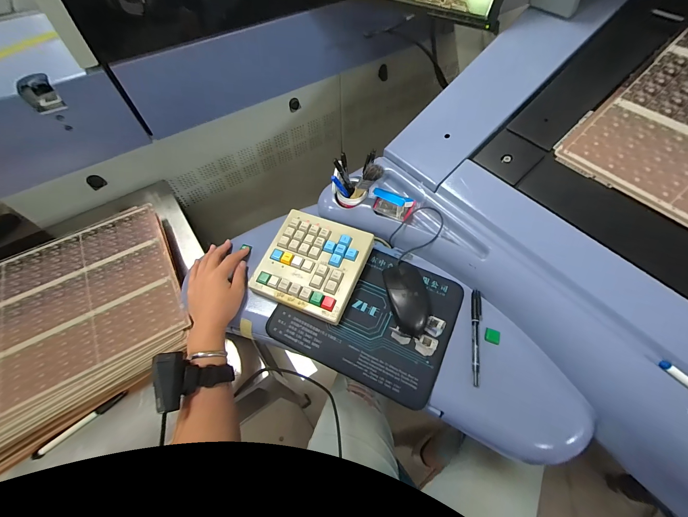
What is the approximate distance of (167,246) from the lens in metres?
0.623

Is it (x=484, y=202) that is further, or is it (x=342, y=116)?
(x=342, y=116)

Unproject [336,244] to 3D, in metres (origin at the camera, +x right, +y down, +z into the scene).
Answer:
(-0.013, -0.023, 0.475)

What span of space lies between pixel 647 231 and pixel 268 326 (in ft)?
1.765

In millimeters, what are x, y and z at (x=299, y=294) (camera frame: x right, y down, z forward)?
(-69, 55, 442)

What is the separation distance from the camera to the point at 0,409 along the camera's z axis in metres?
0.436

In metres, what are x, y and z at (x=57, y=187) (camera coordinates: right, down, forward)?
(-0.601, -0.149, 0.606)

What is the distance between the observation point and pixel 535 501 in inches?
19.60

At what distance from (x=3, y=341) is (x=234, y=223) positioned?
636 mm

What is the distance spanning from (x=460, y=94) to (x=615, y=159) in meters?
0.253

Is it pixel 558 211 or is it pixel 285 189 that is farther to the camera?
pixel 285 189

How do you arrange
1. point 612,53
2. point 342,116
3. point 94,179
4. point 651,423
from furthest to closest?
point 342,116 → point 94,179 → point 612,53 → point 651,423

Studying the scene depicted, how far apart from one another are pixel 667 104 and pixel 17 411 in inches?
41.40

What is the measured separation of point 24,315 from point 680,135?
108.3 centimetres

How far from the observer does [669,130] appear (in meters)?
0.394

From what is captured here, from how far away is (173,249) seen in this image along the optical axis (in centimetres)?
64.0

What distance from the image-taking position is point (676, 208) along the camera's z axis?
36.7 cm

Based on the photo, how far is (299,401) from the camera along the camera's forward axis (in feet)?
3.459

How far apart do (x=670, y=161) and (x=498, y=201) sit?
0.676 ft

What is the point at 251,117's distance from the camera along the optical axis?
0.780m

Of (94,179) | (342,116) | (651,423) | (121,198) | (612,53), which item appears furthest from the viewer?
(342,116)

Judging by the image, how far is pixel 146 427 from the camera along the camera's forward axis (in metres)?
0.482
